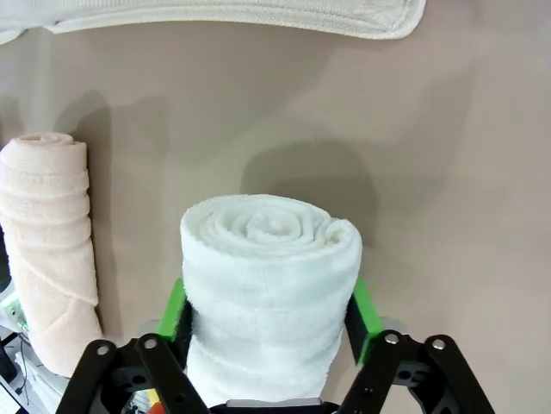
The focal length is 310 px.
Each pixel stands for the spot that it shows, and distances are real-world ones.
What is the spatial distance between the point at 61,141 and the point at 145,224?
0.09 m

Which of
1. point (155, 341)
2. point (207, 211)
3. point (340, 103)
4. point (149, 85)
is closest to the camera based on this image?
point (155, 341)

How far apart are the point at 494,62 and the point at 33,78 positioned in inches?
13.29

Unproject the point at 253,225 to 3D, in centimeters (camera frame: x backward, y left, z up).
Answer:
(-11.7, 0.9, -0.5)

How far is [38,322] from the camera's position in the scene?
186 millimetres

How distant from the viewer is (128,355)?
0.09 metres

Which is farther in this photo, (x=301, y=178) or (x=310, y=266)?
(x=301, y=178)

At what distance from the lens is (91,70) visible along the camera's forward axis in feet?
0.58

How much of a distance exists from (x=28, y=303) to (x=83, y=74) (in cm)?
17.8

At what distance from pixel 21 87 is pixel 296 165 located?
0.891 ft

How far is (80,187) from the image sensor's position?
0.19 meters

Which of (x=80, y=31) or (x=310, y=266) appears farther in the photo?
(x=80, y=31)

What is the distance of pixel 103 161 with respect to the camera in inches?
7.75

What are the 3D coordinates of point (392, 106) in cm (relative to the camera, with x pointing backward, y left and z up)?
(-13.7, -5.6, 5.1)

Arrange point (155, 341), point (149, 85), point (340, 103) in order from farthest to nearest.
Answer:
point (149, 85) → point (340, 103) → point (155, 341)

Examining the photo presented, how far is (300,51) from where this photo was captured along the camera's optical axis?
5.53 inches

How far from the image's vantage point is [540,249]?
132mm

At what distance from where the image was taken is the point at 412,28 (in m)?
0.12

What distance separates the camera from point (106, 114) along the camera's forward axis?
0.18 m

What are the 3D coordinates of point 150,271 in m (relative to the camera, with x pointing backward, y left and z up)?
(-0.215, 0.093, -0.043)

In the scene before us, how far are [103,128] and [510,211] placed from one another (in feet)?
0.84

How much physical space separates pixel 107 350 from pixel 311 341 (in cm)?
7.3

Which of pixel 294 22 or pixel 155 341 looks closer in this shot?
pixel 155 341
